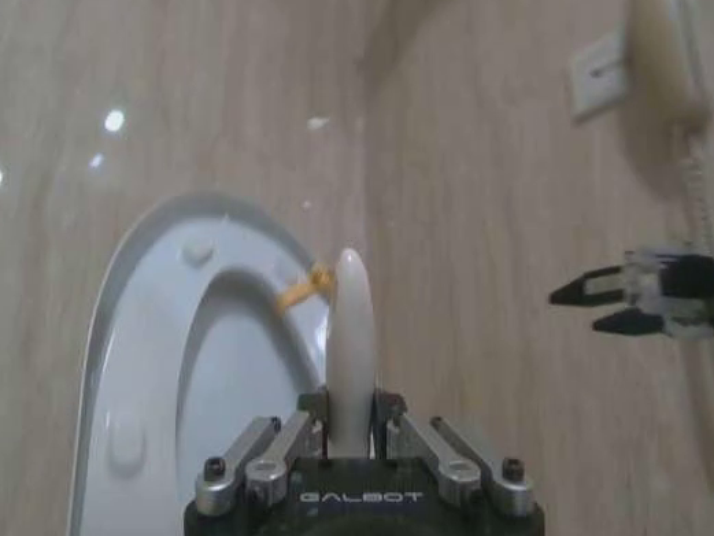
Prompt: Let me know whether the lid located at (158,344) is farther from the camera than 0.6 m.
Response: No

Prompt: Does the spot at (661,30) appear deeper in the image than the spot at (321,210)?
Response: No

Prompt: What's the range from the camera to the spot at (176,252)?
Response: ~0.500 m

Prompt: Which is the more faraway one, the spot at (650,225) or the spot at (335,236)?
Response: The spot at (335,236)

